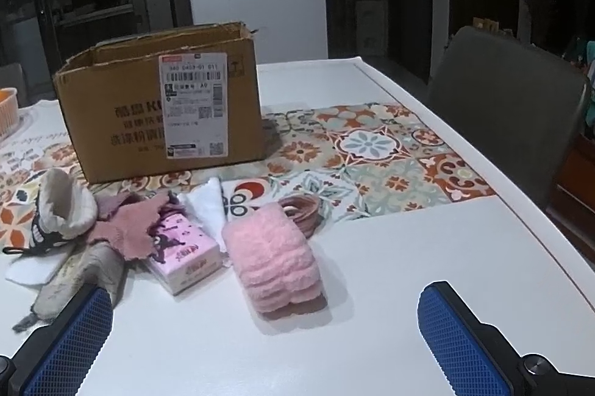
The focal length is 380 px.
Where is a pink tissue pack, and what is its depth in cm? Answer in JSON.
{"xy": [185, 257], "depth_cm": 28.4}
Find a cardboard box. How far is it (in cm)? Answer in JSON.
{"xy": [165, 100], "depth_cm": 39.9}
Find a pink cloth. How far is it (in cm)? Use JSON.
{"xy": [274, 260], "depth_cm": 24.4}
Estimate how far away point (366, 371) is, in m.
0.214
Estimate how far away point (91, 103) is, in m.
0.386
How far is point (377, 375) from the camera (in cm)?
21.0
